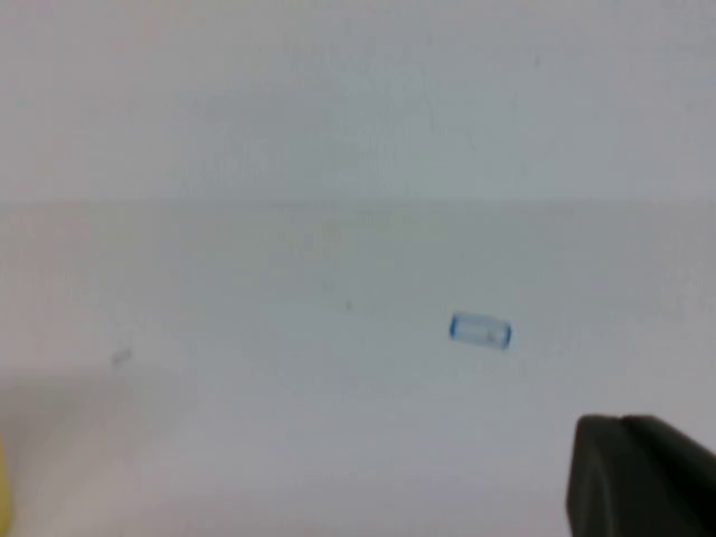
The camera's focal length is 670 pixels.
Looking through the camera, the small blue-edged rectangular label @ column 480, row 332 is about forty-five centimetres away.
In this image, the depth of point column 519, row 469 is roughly thirty-five centimetres.
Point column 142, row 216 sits fifty-seven centimetres from the camera.
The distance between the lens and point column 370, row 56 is fifty-two centimetres.
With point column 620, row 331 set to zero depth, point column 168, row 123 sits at nine centimetres.
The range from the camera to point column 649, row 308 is forty-seven centimetres.
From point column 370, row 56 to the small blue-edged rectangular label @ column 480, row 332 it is twenty-three centimetres.
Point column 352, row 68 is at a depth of fifty-two centimetres.
